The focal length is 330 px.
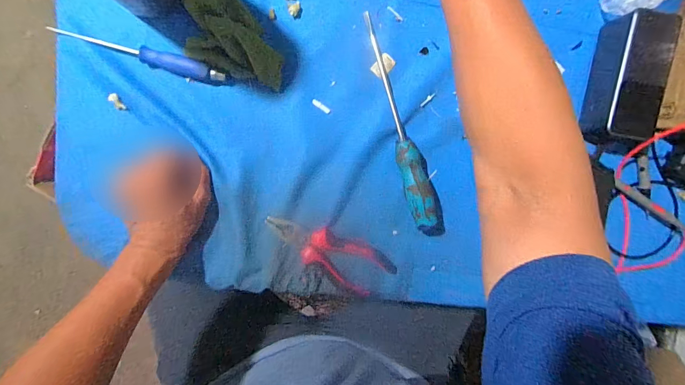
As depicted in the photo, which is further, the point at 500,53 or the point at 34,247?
the point at 34,247

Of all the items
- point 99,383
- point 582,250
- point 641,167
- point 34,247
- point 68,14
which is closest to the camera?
point 582,250

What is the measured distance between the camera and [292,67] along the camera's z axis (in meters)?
0.38

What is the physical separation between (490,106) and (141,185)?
1.114ft

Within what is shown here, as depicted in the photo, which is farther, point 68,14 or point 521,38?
point 68,14

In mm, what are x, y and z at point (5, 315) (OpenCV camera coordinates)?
(-1094, 399, 1085)

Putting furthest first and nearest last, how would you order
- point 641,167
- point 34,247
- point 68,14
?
point 34,247
point 641,167
point 68,14

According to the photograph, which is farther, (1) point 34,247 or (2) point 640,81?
(1) point 34,247

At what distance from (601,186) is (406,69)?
0.884ft

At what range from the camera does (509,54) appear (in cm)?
25.8

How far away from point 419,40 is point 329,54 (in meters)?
0.10

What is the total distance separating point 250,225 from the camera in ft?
1.29

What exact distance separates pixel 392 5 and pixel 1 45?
127.9 cm

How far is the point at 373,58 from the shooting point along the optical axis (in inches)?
14.84

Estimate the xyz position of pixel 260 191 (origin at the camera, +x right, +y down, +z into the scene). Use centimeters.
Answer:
(-9.7, -0.1, 39.3)

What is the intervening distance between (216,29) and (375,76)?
0.576ft

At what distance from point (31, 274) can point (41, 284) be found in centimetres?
4.7

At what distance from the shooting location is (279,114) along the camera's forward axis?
383 millimetres

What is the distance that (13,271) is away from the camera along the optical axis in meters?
1.05

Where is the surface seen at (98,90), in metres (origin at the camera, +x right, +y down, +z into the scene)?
(-0.266, -0.112, 0.365)

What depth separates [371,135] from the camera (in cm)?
38.6

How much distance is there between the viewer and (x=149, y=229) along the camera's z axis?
0.35 m

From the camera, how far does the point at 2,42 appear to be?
3.310ft
